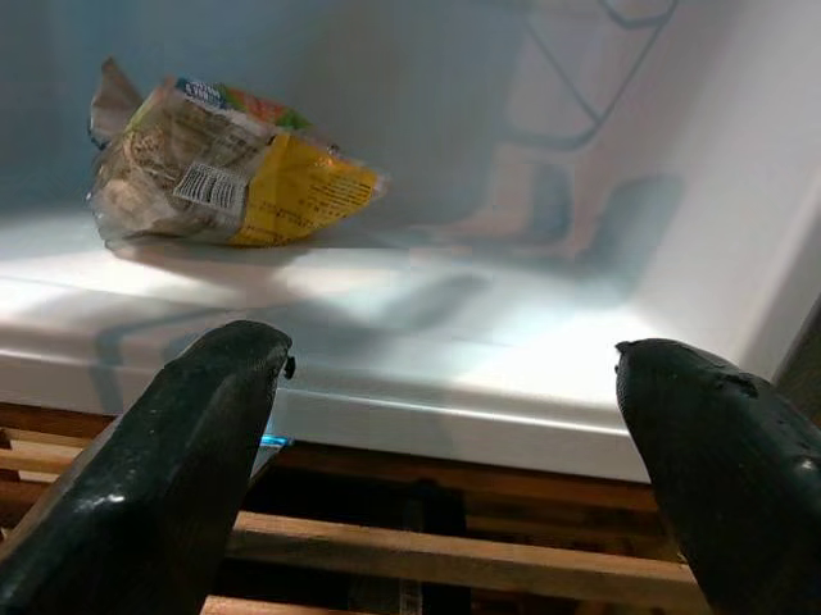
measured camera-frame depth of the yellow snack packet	0.22 m
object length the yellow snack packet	0.11 m
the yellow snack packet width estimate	0.07 m
